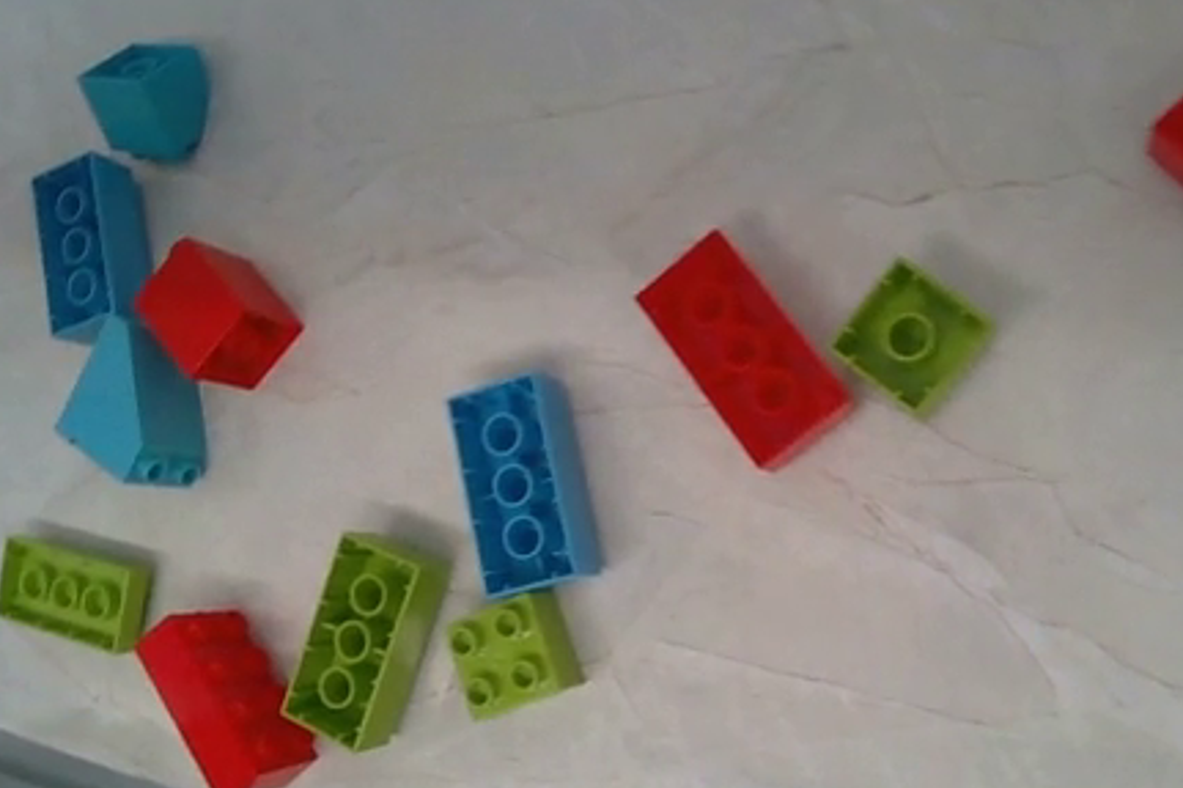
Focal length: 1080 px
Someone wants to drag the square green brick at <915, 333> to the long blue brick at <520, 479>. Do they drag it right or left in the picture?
left
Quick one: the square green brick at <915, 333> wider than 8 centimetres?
nope
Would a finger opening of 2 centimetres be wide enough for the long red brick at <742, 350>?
nope
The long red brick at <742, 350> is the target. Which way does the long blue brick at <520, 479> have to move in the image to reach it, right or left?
right
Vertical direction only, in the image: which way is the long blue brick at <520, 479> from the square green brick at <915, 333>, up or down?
down
